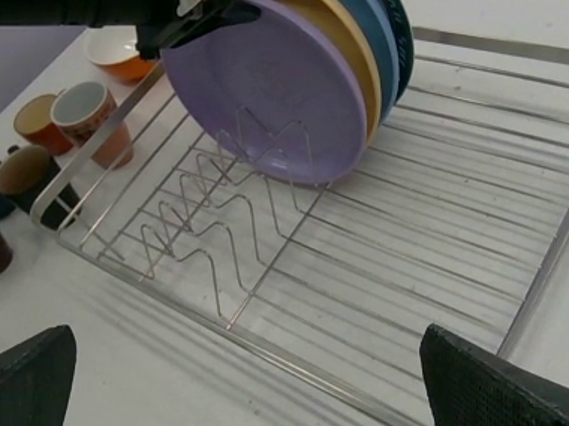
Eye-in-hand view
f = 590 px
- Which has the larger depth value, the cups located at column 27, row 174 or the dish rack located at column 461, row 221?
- The cups, I'd say.
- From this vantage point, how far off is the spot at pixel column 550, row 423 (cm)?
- That's 8.4 centimeters.
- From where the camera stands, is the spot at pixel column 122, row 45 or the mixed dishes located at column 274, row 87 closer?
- Looks like the mixed dishes located at column 274, row 87.
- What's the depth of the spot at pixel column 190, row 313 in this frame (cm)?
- 51.8 centimeters from the camera.
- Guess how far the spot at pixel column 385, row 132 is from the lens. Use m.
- That's 0.594 meters.
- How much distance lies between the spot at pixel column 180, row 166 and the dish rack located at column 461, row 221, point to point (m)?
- Roughly 0.302 meters.
